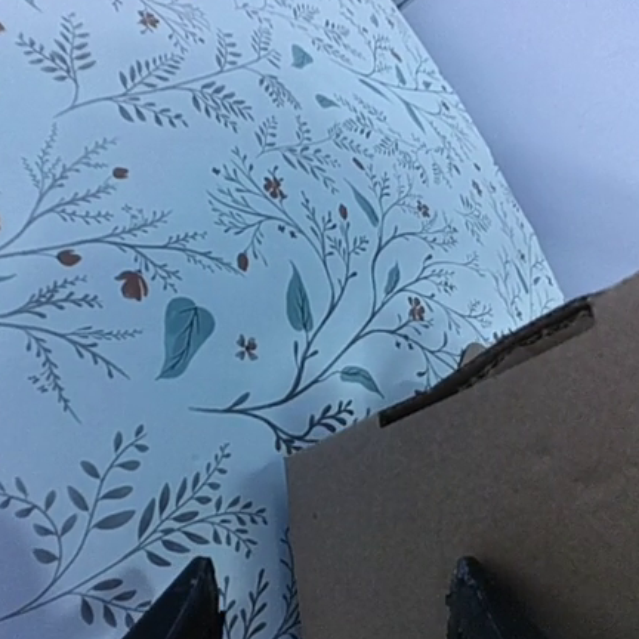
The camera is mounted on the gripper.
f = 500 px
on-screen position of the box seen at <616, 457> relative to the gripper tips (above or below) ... Above
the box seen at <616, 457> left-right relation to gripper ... Right
